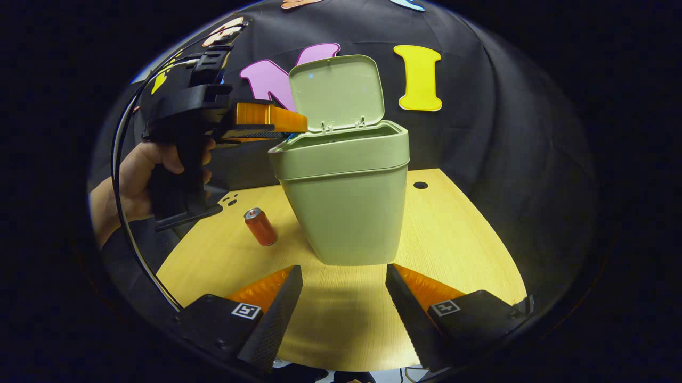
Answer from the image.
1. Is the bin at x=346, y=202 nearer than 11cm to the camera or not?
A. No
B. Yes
A
